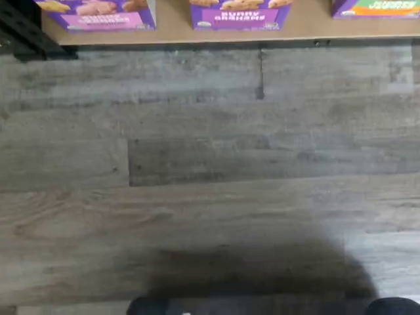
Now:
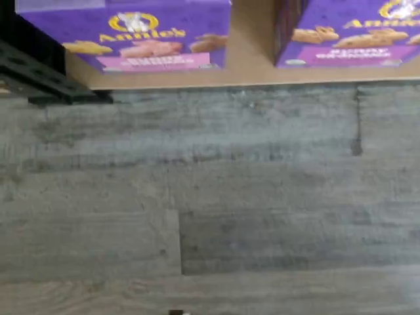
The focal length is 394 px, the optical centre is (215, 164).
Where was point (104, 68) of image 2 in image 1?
[68, 26]
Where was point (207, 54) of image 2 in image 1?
[137, 13]
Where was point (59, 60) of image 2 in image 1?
[36, 21]
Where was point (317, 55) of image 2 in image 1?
[215, 17]
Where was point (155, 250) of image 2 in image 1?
[110, 169]
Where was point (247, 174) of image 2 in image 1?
[179, 112]
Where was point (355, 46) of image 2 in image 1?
[234, 9]
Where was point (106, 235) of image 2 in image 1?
[73, 158]
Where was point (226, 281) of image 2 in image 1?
[163, 191]
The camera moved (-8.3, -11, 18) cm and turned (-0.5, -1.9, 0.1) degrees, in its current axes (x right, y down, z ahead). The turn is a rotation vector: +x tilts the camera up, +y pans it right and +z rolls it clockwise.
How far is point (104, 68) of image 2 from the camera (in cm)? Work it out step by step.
Same point in image 1: (68, 26)
Lens distortion: small
Corrected for the turn = (68, 26) rotated by (0.5, 1.9, -0.1) degrees = (82, 24)
Disparity in y = 24 - 68 = -44 px
Pixels from centre = 24 - 164 = -140 px
Depth = (focal length × move down - pixels from centre × move ahead) / disparity = (394 × (-11) - (-140) × 18) / (-44) = (-4334 - (-2520)) / (-44) = -1814 / (-44) = 41.2 cm
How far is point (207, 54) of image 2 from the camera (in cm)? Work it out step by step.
Same point in image 1: (137, 13)
Lens distortion: small
Corrected for the turn = (137, 13) rotated by (0.5, 1.9, -0.1) degrees = (150, 10)
Disparity in x = 150 - 207 = -57 px
Pixels from centre = 150 - 215 = -65 px
Depth = (focal length × move right - pixels from centre × move ahead) / disparity = (394 × (-8.3) - (-65) × 18) / (-57) = (-3270.2 - (-1170)) / (-57) = -2100.2 / (-57) = 36.8 cm
